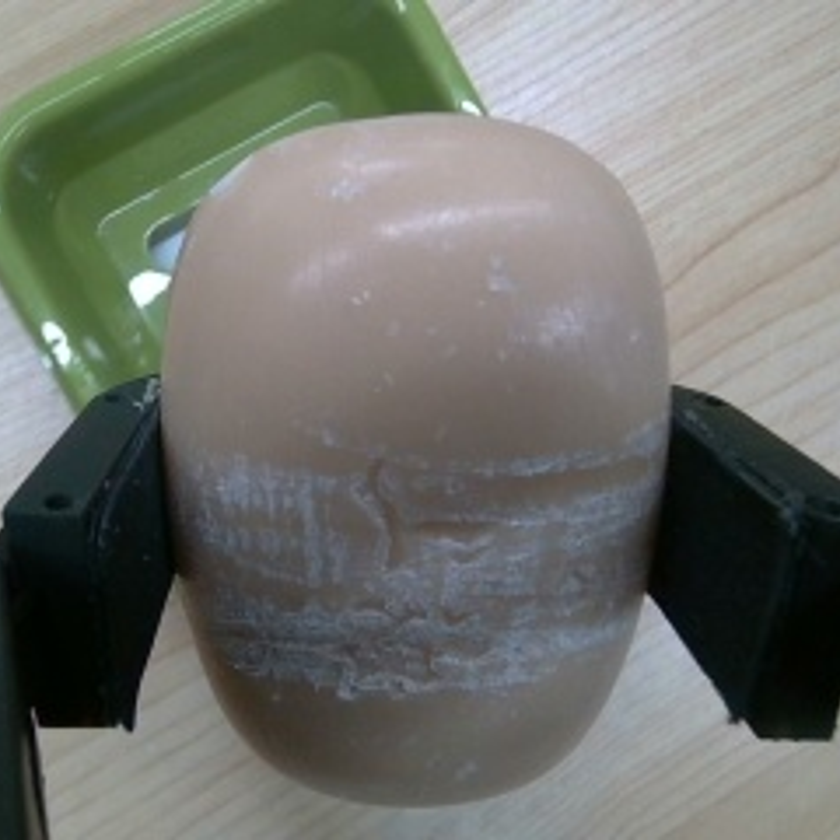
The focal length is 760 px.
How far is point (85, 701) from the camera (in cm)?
6.9
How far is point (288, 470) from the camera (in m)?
0.068
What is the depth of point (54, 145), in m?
0.135
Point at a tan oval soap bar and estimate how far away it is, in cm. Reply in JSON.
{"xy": [414, 379], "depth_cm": 6.3}
